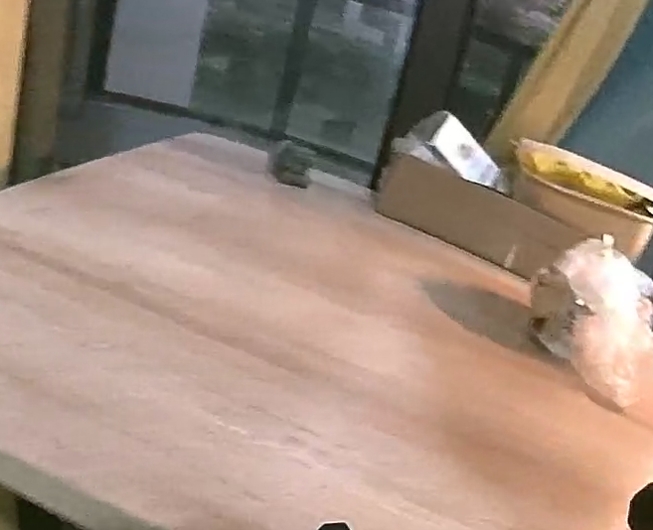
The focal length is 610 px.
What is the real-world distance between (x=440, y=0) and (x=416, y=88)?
0.115 metres

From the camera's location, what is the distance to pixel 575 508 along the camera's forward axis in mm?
256

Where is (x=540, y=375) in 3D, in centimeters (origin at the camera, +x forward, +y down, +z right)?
(38.5, 6.5, 14.4)

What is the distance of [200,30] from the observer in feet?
6.728

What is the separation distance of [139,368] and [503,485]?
0.543 feet

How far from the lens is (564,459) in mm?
295

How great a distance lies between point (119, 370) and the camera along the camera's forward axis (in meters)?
0.230

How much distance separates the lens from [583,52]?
59.9 centimetres

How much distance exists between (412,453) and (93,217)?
0.798 feet

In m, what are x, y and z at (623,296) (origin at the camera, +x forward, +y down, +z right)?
(0.440, 0.013, 0.235)

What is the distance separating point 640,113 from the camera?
1.998 ft

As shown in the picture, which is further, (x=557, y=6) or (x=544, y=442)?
(x=557, y=6)

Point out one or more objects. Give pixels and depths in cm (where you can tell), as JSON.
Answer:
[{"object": "crumpled clear plastic bag", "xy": [606, 317]}, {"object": "paper bowl", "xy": [587, 198], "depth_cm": 55.8}, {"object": "cardboard box", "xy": [458, 188], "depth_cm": 58.5}]

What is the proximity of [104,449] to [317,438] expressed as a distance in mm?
86

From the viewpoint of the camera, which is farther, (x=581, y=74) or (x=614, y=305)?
(x=581, y=74)

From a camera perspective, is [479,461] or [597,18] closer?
[479,461]

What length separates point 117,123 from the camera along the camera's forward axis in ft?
7.185

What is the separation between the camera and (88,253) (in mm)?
318
